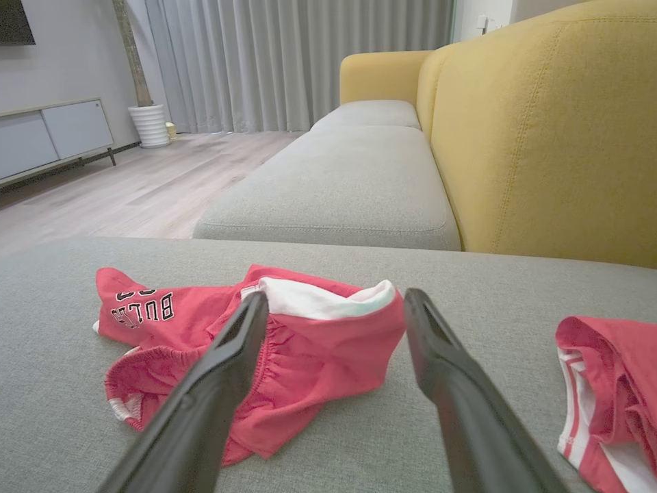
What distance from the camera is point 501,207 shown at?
0.554 meters

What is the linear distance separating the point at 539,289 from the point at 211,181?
2165 millimetres

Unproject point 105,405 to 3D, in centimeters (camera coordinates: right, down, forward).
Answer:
(-17.9, 12.7, 25.8)

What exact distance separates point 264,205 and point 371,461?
23.23 inches

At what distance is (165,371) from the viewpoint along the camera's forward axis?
0.242 metres

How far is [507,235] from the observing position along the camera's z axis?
1.836 feet

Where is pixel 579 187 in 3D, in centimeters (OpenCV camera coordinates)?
(36.8, -8.7, 49.0)

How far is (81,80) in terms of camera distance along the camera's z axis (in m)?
2.865

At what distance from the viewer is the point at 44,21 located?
252.9cm

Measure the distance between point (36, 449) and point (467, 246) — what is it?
67.5 cm

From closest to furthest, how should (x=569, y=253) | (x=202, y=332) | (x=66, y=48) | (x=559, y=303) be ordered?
(x=202, y=332), (x=559, y=303), (x=569, y=253), (x=66, y=48)

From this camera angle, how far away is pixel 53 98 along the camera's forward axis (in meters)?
2.628

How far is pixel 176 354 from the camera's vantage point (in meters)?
0.235

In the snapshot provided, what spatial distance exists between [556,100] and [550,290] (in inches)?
10.61

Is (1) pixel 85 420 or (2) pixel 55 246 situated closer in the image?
(1) pixel 85 420

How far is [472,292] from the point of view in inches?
14.34

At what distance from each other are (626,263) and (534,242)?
5.95 inches

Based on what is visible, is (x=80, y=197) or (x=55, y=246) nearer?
(x=55, y=246)

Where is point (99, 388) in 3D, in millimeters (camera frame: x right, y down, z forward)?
(-193, 119, 271)

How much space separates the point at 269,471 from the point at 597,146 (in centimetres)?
56.3

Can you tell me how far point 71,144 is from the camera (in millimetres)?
2403

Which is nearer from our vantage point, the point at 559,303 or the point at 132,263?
the point at 559,303

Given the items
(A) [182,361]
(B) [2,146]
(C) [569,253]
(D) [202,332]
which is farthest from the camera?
(B) [2,146]
